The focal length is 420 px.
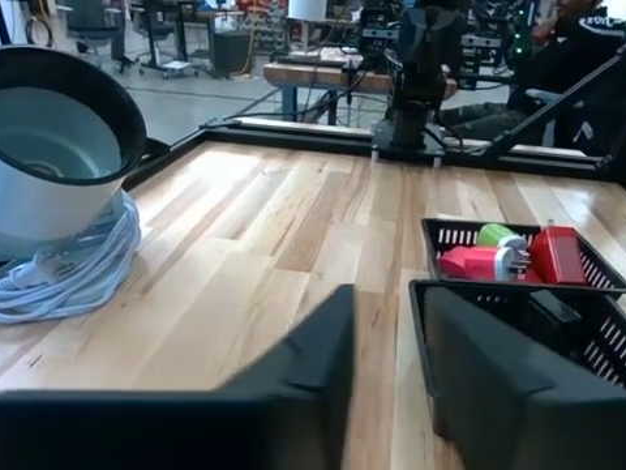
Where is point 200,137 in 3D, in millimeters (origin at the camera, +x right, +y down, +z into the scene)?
(-201, -175, 784)

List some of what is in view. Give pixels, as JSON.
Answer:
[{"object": "coiled white cord", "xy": [24, 282]}]

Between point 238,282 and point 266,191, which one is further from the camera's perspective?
point 266,191

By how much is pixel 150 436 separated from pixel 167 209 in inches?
21.47

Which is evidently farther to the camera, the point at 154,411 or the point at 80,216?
the point at 80,216

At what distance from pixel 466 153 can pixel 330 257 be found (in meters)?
0.394

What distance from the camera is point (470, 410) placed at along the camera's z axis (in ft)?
0.246

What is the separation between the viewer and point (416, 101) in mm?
692

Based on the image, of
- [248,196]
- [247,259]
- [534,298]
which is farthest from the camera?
[248,196]

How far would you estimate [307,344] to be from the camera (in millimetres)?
74

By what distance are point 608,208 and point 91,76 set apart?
662 millimetres

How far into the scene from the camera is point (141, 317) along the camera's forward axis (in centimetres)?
37.4

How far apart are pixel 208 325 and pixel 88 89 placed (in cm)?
21.2

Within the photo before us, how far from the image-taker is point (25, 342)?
34.8 cm

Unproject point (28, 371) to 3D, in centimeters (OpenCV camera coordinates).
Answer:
(-20.5, 9.9, 32.3)

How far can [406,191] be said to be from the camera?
62.1 cm

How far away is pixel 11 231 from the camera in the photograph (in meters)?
0.339

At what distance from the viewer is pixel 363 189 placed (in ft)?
2.027
